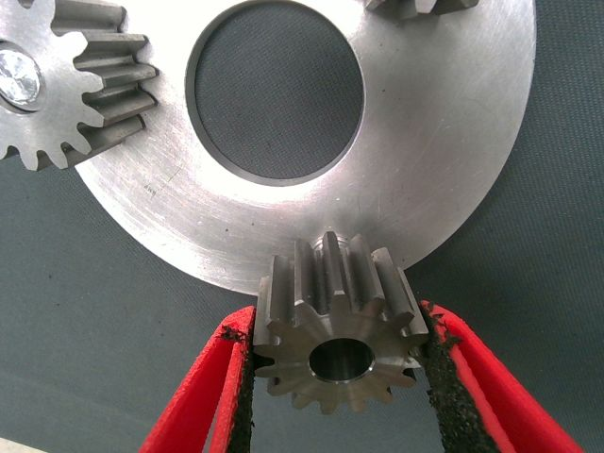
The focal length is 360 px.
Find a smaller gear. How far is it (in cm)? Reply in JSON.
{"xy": [341, 329], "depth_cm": 8.0}
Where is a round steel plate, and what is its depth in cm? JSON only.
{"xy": [447, 77], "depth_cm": 9.7}
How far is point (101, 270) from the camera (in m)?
0.142
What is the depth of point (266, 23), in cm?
9.7
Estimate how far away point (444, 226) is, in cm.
11.9
